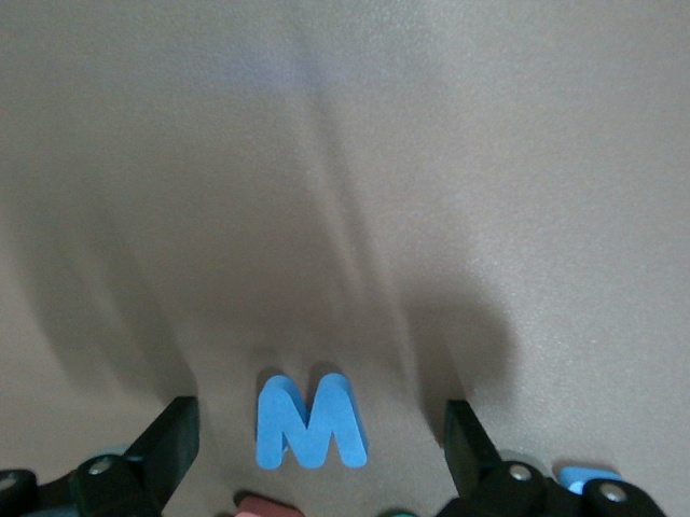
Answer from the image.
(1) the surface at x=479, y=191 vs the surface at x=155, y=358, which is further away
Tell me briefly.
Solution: The surface at x=155, y=358, by depth.
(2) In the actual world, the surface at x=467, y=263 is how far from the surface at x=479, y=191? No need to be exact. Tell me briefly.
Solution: Looks like 22 mm.
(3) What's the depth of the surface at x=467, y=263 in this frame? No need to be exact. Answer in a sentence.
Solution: The surface at x=467, y=263 sits about 131 mm away.
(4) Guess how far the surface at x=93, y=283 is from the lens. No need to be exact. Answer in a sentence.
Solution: The depth is 143 mm.
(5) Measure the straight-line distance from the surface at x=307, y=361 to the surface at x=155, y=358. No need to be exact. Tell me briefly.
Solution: 55 mm
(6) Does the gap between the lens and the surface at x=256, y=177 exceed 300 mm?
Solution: no
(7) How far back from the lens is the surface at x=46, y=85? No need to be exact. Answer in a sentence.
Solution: It's roughly 130 mm from the lens.
